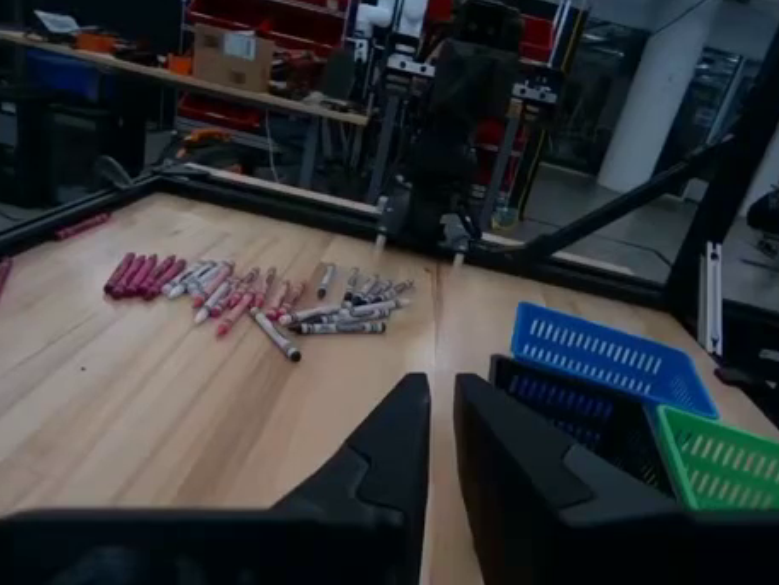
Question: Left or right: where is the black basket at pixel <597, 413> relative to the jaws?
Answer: right

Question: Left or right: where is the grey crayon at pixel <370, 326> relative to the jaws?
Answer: left

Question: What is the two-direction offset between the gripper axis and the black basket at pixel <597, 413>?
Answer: 131 mm right / 152 mm down

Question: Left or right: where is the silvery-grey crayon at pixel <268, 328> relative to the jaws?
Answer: left

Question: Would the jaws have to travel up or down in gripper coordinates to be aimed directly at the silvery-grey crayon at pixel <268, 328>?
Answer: down

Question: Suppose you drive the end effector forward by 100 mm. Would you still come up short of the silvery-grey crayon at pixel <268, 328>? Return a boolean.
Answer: true

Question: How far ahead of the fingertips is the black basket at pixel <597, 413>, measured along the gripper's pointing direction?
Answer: 248 mm

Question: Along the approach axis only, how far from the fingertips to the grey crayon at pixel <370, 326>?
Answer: 376 mm

